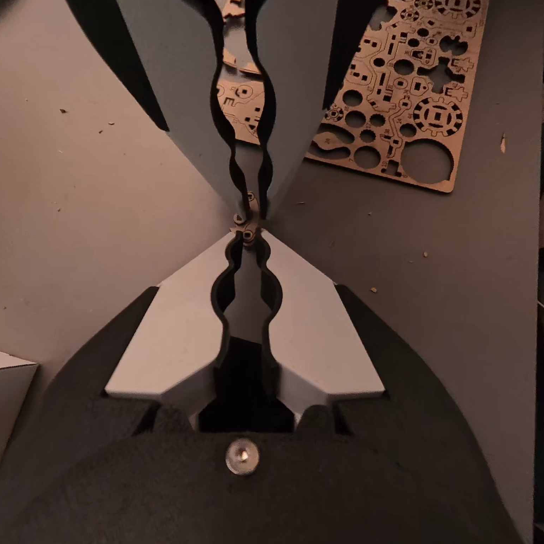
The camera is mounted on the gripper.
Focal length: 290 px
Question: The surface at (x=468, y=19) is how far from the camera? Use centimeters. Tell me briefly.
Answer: Somewhere near 20.2 cm.

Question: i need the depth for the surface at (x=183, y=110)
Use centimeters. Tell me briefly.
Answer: It's about 9.9 cm away.

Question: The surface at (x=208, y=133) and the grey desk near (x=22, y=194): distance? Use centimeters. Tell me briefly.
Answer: My estimate is 15.7 cm.

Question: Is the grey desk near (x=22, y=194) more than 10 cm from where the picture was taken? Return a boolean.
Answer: True

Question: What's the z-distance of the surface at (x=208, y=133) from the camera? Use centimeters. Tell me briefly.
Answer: Around 10.7 cm.

